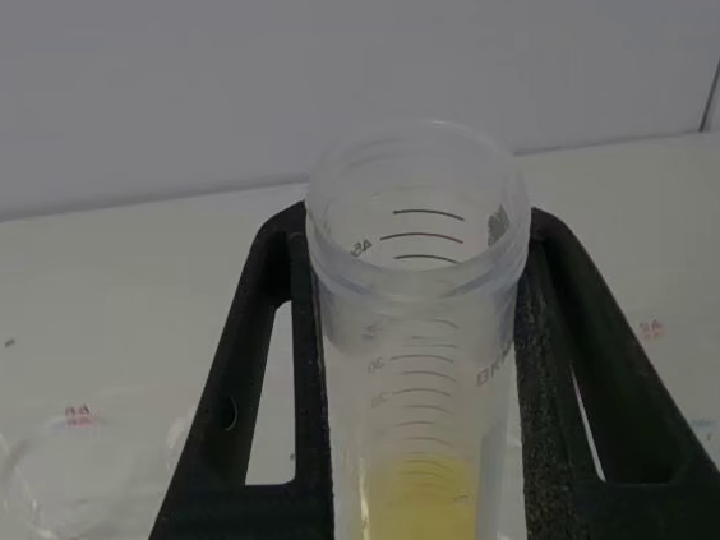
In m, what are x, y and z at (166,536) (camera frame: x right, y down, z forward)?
(-0.018, 0.024, 0.075)

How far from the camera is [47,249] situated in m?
0.366

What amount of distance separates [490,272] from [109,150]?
0.293 m

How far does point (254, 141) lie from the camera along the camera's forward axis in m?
0.377

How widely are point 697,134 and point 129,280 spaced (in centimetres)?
29.2

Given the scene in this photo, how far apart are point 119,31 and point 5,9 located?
0.142 ft

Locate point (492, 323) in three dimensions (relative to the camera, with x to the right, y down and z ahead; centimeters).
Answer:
(1.8, 0.7, 11.6)

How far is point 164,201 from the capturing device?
39.0 cm

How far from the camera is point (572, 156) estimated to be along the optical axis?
41.3 cm

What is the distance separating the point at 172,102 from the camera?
356 millimetres

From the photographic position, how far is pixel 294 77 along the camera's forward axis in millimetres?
359

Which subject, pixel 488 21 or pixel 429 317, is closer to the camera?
pixel 429 317

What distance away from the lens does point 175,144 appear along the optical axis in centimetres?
37.0

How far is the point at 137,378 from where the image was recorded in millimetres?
311

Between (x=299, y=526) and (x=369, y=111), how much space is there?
31.6 cm

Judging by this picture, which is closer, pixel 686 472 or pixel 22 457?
pixel 686 472

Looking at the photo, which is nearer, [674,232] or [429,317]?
[429,317]
